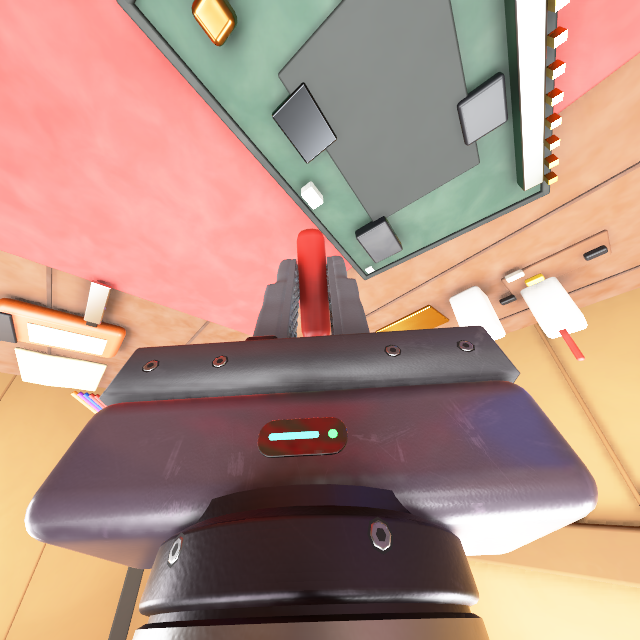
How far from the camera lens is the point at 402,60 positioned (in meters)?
0.192

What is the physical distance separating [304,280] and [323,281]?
0.45 inches

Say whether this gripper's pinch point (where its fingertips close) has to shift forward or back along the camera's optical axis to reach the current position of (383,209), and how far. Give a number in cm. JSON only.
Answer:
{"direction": "forward", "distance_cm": 13.6}

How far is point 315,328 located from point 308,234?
5.8cm

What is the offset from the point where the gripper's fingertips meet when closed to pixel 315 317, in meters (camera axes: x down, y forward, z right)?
(0.030, -0.015, 0.002)

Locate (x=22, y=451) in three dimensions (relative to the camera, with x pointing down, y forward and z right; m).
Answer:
(0.487, 0.929, -1.103)

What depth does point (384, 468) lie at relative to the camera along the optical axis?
0.157ft

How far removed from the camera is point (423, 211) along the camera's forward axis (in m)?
0.306

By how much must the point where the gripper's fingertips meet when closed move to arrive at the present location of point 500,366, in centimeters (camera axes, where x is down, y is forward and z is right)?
(4.3, -9.5, 5.2)

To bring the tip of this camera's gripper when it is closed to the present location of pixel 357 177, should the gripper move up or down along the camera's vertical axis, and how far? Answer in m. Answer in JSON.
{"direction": "up", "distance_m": 0.120}

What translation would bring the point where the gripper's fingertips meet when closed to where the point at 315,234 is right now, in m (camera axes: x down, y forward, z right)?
(-0.021, -0.007, 0.002)

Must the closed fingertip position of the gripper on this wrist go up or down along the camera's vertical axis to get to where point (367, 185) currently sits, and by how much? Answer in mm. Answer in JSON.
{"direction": "up", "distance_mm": 115}

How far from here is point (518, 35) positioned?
17.4 cm

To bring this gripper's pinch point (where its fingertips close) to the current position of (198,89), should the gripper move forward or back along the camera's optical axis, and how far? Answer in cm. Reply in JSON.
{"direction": "forward", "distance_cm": 4.2}

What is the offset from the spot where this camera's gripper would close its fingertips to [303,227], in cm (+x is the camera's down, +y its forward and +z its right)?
(-9.1, 17.1, -1.7)

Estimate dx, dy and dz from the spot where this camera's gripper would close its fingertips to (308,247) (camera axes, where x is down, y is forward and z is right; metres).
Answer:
(-0.013, -0.009, -0.002)

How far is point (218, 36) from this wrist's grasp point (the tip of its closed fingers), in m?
0.174

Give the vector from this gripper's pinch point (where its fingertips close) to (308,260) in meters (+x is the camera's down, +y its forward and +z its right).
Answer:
(-0.005, -0.010, -0.002)

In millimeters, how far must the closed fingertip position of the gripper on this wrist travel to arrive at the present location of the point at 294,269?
20
